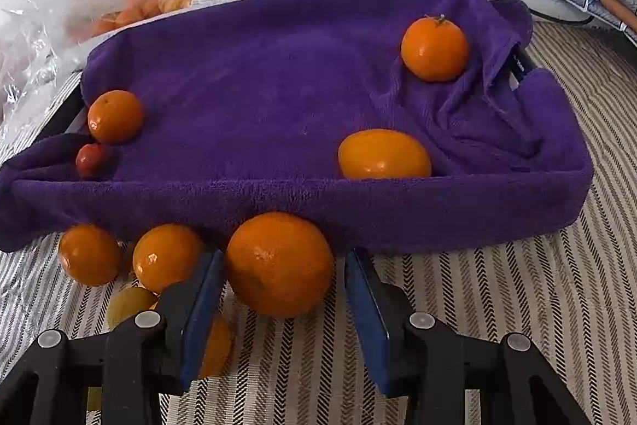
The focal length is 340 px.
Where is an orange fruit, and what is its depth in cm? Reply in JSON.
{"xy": [280, 260], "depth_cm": 10.4}
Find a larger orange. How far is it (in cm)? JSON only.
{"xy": [89, 252], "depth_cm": 13.7}
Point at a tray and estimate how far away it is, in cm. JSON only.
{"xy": [253, 89], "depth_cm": 22.2}
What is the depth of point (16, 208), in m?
0.17
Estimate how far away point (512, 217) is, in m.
0.10
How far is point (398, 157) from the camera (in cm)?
12.5
